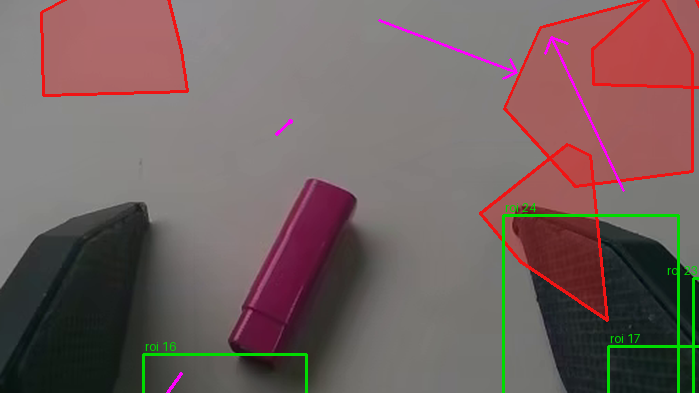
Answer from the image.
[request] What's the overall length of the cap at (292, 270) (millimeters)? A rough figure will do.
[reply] 32 mm
